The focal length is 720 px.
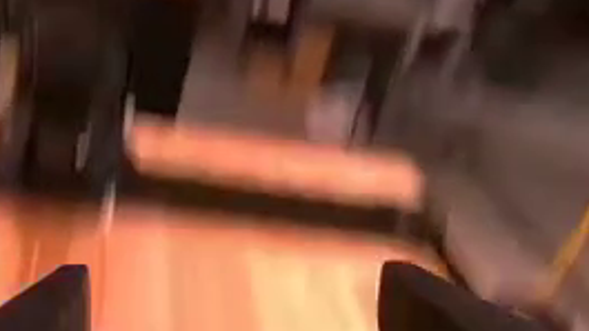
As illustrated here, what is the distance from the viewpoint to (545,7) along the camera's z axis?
7.246 ft

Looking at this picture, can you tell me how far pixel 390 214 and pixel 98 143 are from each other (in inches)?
11.82

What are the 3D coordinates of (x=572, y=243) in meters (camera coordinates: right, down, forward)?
(1.006, 0.289, 2.853)

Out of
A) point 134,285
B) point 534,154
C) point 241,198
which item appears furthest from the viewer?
point 534,154

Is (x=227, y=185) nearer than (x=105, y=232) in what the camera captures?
No

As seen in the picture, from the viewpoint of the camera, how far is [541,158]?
3578mm

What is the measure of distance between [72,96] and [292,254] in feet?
0.781

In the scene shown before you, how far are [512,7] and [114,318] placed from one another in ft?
6.322

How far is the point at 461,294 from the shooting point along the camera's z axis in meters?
0.096

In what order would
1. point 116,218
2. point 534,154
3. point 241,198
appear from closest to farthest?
1. point 116,218
2. point 241,198
3. point 534,154

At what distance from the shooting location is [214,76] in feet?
10.631

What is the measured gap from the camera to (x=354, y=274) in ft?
2.130

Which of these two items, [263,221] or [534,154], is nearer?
[263,221]

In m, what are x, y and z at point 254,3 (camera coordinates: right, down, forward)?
(-0.023, -0.087, 0.387)

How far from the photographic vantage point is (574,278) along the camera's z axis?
102.82 inches

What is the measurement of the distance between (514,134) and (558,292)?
138.1 centimetres

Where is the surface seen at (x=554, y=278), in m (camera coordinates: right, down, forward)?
(0.850, 0.380, 2.569)

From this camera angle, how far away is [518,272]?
8.359 ft

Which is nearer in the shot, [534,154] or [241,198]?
[241,198]

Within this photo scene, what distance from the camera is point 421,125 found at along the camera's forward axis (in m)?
3.569

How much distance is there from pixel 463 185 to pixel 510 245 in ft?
1.435

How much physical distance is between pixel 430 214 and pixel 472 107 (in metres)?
3.076

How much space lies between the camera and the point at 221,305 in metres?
0.556
